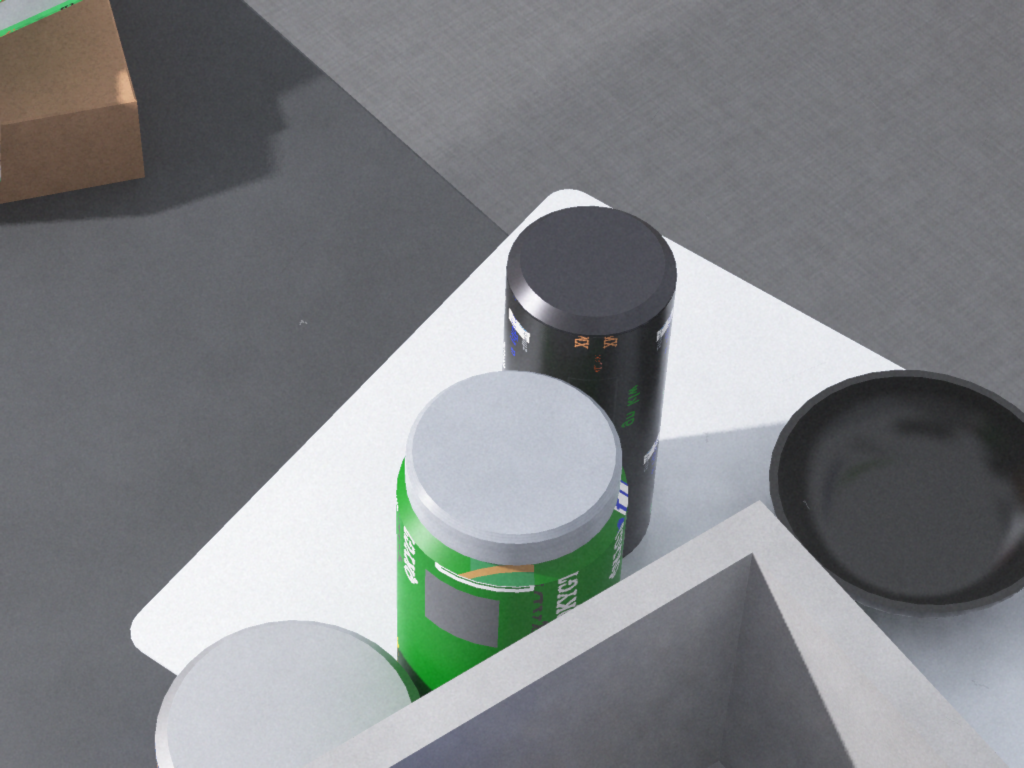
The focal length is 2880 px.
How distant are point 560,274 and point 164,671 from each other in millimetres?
194

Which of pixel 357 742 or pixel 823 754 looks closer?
pixel 357 742

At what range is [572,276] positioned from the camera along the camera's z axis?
0.887 m

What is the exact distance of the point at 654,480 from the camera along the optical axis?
0.972m

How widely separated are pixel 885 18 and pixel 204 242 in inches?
55.79

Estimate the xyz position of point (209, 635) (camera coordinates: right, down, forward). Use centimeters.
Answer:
(-10.1, 8.4, 96.1)

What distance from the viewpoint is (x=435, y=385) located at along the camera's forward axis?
1030 millimetres

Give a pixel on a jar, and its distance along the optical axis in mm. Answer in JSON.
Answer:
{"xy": [502, 518], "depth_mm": 846}

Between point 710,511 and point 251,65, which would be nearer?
point 710,511

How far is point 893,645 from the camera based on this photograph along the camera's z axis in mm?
822

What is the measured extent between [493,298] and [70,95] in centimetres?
17.2

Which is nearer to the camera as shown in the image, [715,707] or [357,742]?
[357,742]

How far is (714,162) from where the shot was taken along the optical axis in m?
2.292

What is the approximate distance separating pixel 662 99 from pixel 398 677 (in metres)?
1.466

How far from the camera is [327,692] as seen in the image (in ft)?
2.977

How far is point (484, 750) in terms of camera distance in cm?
82.2

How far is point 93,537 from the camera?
3.234ft

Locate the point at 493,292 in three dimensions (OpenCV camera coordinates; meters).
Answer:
(-0.007, -0.034, 1.057)
